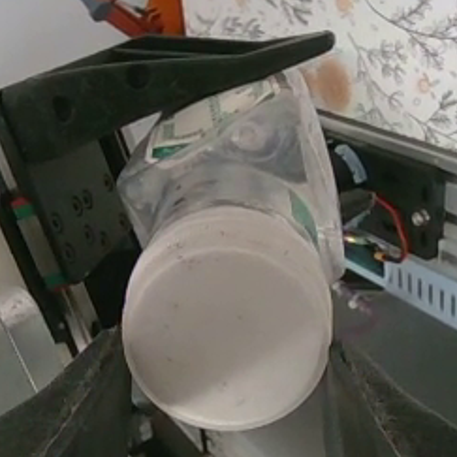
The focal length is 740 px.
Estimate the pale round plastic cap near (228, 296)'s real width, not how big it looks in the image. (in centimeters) I'd estimate 3.7 centimeters.
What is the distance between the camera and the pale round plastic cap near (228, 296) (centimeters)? About 13.2 centimeters.
